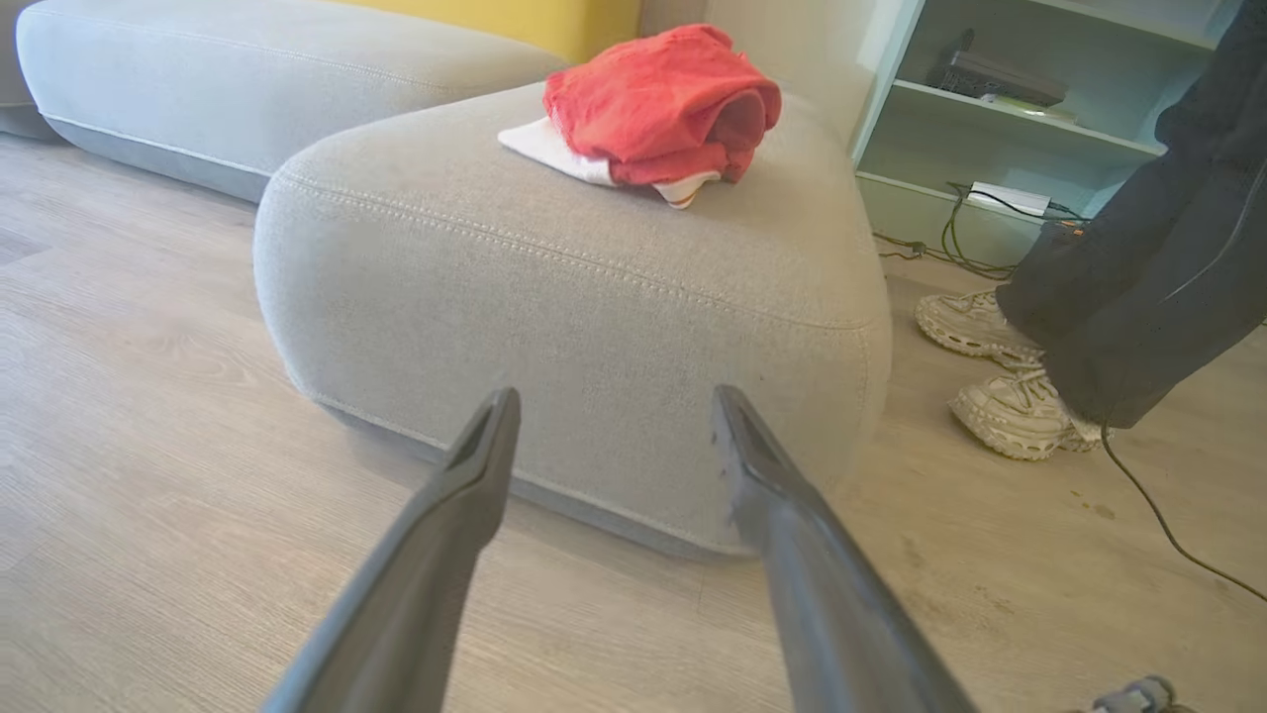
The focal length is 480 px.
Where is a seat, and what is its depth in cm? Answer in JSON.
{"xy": [595, 286], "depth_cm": 34.7}
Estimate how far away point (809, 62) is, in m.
1.465
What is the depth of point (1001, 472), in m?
0.742
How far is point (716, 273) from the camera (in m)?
0.344
